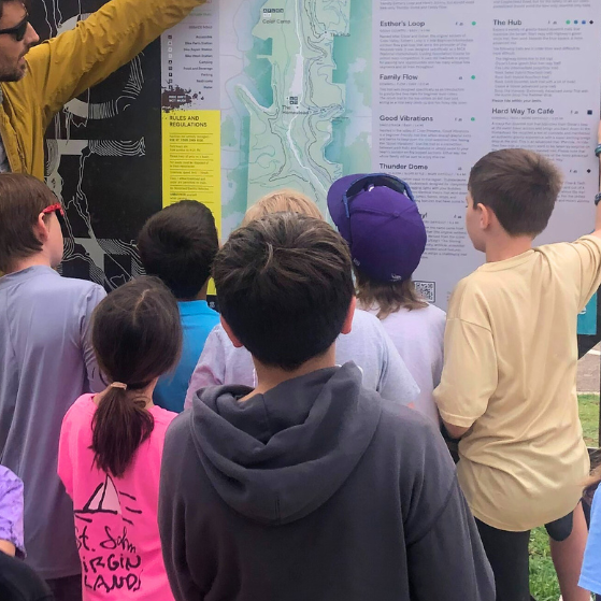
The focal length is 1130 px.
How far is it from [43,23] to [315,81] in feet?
2.95

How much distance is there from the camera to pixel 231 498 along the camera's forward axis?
1660 millimetres

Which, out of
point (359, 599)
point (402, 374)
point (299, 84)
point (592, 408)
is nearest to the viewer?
point (359, 599)

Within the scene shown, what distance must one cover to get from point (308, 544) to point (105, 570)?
83 cm

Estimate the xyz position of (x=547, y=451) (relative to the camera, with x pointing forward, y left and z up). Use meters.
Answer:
(2.72, -0.59, -0.36)

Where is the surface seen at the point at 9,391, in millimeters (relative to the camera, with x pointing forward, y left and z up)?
(2653, 685, -215)

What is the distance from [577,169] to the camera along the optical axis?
320 centimetres

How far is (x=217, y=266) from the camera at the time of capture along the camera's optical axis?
1.80m

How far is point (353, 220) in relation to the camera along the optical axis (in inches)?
102

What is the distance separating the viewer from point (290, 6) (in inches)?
133

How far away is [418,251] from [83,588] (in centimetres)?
107

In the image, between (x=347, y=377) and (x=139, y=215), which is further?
(x=139, y=215)

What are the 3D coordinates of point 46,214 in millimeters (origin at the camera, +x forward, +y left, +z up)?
(2751, 618, 209)

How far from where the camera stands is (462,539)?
1.74 meters

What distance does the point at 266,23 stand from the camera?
11.2 ft

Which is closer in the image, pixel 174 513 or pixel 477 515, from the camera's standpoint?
pixel 174 513

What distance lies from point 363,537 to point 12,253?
1.39 metres

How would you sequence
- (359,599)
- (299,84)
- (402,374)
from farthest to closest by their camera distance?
(299,84), (402,374), (359,599)

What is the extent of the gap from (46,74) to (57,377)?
113cm

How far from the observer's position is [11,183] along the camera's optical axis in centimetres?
273

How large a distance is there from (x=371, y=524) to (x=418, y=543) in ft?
0.29

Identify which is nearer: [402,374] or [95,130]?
[402,374]

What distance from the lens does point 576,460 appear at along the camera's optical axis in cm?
278
